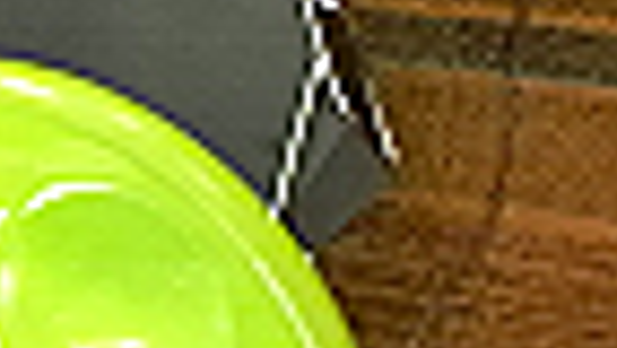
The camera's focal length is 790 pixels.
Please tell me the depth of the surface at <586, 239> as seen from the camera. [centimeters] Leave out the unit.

72.3

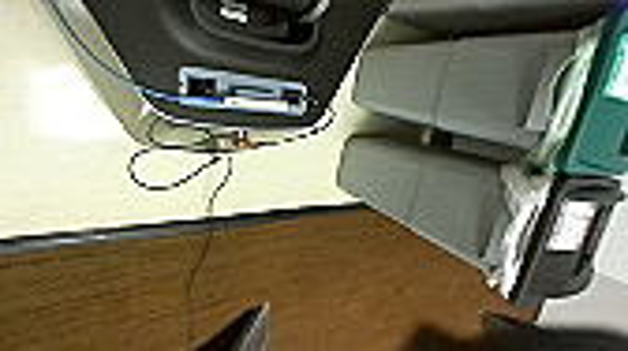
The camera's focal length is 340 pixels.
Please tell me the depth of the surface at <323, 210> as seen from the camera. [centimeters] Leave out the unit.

125.4

